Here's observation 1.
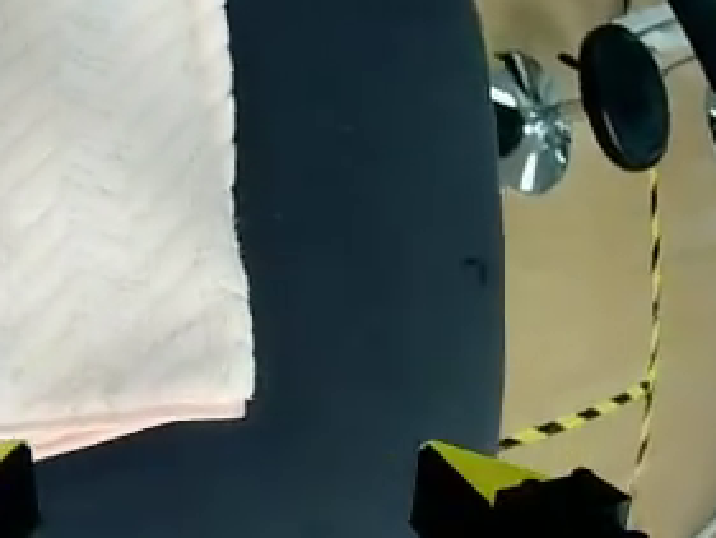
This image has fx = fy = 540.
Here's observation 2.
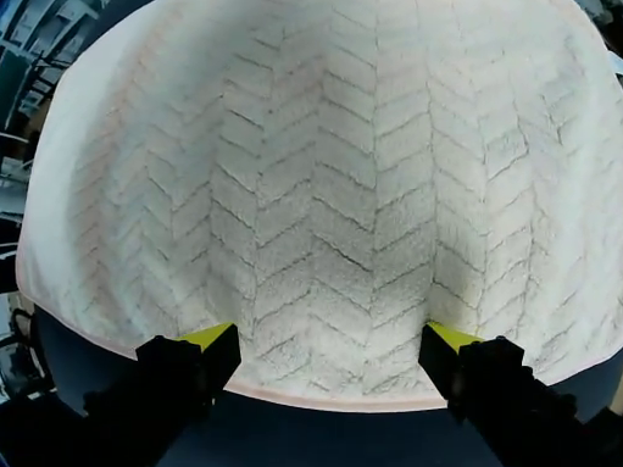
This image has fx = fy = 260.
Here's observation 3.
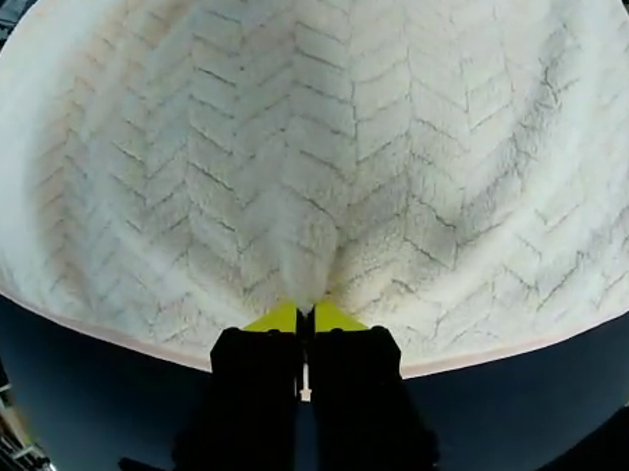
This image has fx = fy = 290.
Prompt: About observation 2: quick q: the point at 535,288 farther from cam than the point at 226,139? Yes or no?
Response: no

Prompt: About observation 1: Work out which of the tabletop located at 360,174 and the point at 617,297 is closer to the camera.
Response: the tabletop located at 360,174

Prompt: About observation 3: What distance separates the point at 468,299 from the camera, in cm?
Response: 11.6 cm

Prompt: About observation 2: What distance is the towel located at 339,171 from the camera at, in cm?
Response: 11.2 cm

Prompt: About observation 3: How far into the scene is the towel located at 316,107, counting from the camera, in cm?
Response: 11.9 cm

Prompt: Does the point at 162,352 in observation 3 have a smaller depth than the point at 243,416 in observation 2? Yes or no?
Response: no

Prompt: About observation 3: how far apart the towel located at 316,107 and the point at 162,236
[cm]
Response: 9.7 cm

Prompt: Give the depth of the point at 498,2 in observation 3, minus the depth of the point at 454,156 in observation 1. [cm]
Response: -18.4 cm

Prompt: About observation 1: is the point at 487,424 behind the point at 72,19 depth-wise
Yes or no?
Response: yes

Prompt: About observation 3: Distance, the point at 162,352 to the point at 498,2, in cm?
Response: 27.4 cm

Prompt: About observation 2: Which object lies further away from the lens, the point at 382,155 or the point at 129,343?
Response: the point at 129,343

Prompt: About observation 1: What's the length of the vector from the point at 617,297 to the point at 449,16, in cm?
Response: 140.2 cm

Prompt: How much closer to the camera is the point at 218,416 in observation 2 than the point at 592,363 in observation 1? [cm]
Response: 130.1 cm

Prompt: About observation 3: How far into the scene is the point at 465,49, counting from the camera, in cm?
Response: 10.7 cm

